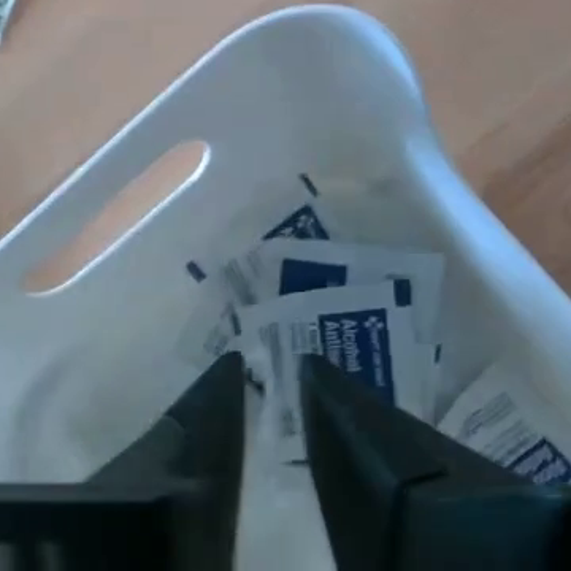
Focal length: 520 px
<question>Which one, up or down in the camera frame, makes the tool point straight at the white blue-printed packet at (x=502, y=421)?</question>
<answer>down</answer>
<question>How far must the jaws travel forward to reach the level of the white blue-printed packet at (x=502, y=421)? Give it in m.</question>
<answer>0.024 m</answer>
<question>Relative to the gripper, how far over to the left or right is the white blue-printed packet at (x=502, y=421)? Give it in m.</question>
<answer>0.064 m to the right</answer>
